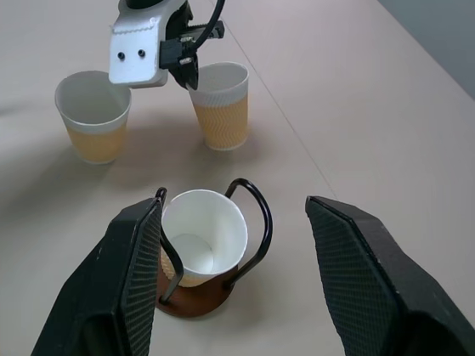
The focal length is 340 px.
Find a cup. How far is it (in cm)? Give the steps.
Pixel: (93, 105)
Edge pixels: (93, 70), (93, 163)
Size in the image = 163 - 70 = 93 px
Real size ~ 10.0 cm
Depth = focal length * real size / size in the image = 340 * 10.0 / 93 = 36.6 cm
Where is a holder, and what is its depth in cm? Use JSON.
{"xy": [196, 301], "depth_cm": 31.6}
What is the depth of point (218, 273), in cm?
25.9
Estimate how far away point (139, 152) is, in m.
0.399
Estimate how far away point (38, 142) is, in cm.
38.4
